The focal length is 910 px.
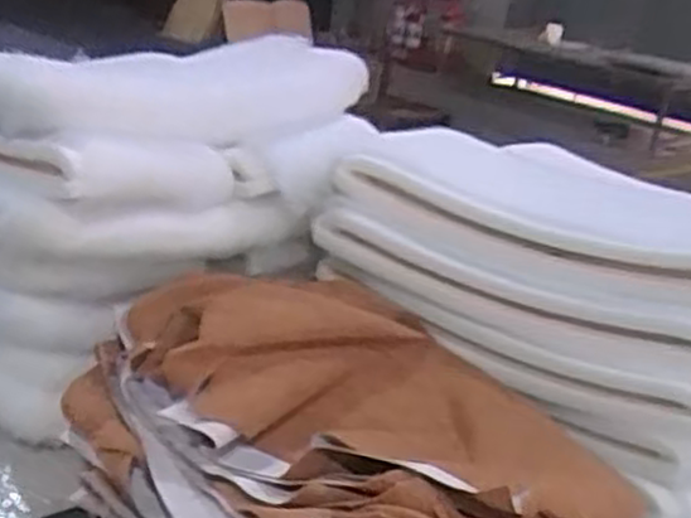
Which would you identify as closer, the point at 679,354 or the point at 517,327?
the point at 679,354

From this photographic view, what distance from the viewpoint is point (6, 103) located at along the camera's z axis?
912mm

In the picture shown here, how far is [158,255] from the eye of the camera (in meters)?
0.913

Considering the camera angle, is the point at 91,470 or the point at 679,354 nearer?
the point at 91,470

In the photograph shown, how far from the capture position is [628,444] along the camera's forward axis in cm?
81.8

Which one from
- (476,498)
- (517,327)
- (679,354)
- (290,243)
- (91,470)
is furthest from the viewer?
(290,243)

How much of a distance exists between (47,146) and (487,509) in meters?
0.540

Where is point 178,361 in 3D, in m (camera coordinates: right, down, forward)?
(-0.141, 0.086, 0.759)

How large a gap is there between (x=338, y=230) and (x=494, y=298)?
0.603ft

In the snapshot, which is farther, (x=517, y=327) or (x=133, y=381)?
(x=517, y=327)

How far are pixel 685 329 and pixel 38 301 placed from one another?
2.008 feet

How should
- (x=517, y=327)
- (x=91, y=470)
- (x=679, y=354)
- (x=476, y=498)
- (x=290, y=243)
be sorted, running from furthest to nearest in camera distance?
(x=290, y=243)
(x=517, y=327)
(x=679, y=354)
(x=91, y=470)
(x=476, y=498)

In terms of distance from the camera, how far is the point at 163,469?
70.0 centimetres

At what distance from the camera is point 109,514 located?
0.720 metres

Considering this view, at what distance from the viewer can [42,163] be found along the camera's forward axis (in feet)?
2.808

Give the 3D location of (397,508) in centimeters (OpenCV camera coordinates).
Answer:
(3.4, 16.3, 58.4)

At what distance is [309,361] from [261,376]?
4.7 centimetres

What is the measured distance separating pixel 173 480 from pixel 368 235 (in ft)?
1.231

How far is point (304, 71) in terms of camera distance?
1.118 meters

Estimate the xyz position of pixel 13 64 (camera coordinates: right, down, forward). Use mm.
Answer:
(-342, -198, 951)

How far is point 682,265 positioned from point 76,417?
542mm

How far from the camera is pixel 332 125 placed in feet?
3.514

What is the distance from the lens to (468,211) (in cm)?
92.7
